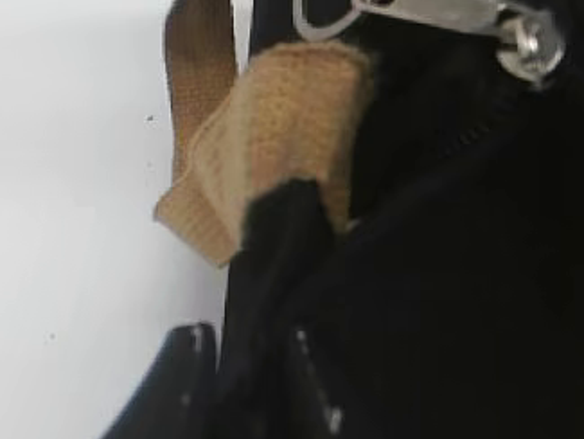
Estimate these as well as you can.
Could you work out the distance between the surface at (103, 26) and the surface at (54, 215) in inches? Leave out the unit.
Answer: 3.0
Could you work out the distance between the surface at (124, 202) and the surface at (144, 326) in inches? Leave out the unit.
Answer: 1.7
Could you work out the distance between the surface at (15, 18) and the surface at (92, 189) in inches? Leave out the unit.
Answer: 3.4
How far is the surface at (92, 189) from where the picture was taken in inches? Leave out the unit.
Answer: 11.4
At what distance from the camera does the surface at (54, 215) appear in inches? Leave out the unit.
Answer: 11.4
